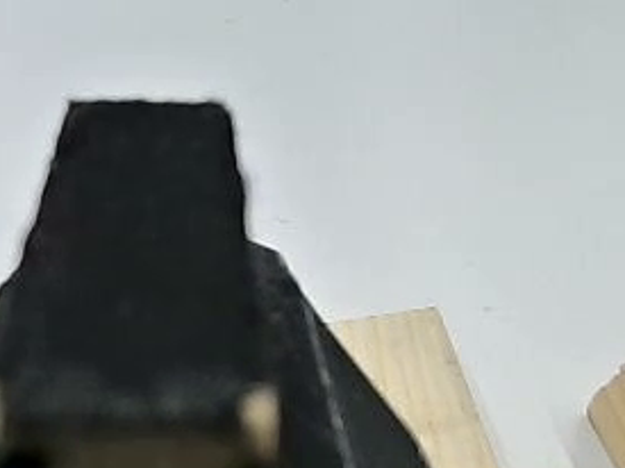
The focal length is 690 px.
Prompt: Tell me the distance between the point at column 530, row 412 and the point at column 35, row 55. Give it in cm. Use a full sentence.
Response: The direct distance between the point at column 530, row 412 and the point at column 35, row 55 works out to 29cm.

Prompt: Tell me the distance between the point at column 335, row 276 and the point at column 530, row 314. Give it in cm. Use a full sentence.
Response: The direct distance between the point at column 335, row 276 and the point at column 530, row 314 works out to 6cm.

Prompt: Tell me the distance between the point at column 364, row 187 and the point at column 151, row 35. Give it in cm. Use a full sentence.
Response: The direct distance between the point at column 364, row 187 and the point at column 151, row 35 works out to 17cm.

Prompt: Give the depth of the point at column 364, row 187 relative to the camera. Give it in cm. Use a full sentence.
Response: The camera is separated from the point at column 364, row 187 by 29cm.

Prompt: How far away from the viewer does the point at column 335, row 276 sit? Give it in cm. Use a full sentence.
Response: The depth of the point at column 335, row 276 is 25cm.

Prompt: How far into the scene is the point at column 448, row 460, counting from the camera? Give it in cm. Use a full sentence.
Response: The distance from the camera to the point at column 448, row 460 is 17cm.

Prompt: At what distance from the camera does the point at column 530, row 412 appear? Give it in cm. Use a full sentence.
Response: The point at column 530, row 412 is at a depth of 22cm.

